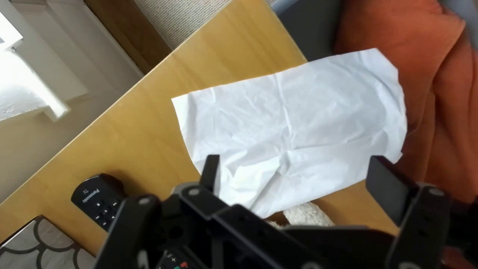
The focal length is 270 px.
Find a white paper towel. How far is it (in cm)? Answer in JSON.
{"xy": [296, 124], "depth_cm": 25.5}
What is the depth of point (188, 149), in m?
0.270
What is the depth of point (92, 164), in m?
0.296
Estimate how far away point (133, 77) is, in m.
1.031
